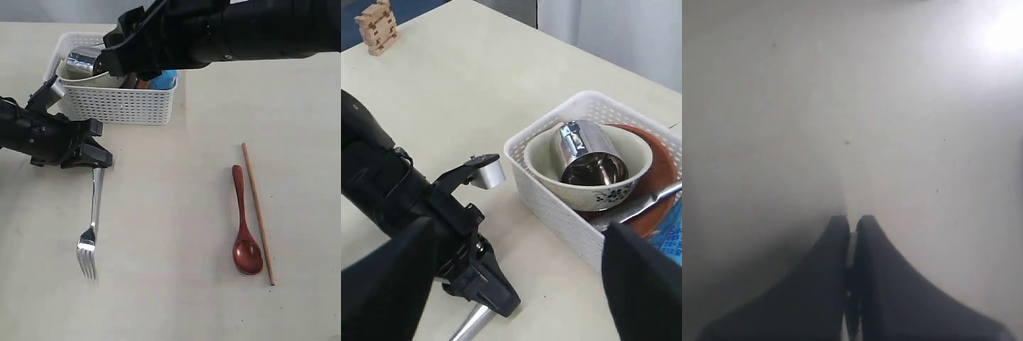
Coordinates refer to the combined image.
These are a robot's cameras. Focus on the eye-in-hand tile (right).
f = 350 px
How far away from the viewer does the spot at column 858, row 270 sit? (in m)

Maybe 0.10m.

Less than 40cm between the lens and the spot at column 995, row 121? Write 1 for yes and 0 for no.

1

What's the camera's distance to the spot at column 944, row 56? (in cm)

Depth: 19cm.

